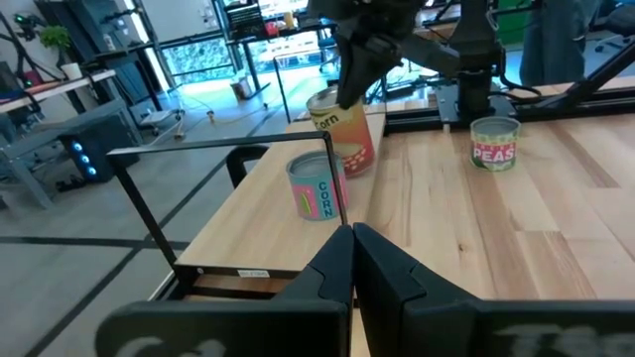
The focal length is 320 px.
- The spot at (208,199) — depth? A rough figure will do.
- approximately 2.2 metres
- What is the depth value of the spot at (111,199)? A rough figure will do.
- approximately 2.4 metres
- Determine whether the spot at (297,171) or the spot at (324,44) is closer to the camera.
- the spot at (297,171)
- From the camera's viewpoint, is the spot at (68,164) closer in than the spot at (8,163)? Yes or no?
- no
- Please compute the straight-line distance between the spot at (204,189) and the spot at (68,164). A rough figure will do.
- approximately 1.7 metres
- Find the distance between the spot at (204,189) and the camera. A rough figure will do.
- approximately 2.3 metres
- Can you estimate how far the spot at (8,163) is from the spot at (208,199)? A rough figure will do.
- approximately 1.6 metres
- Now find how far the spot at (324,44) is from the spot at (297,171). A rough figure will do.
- approximately 3.3 metres
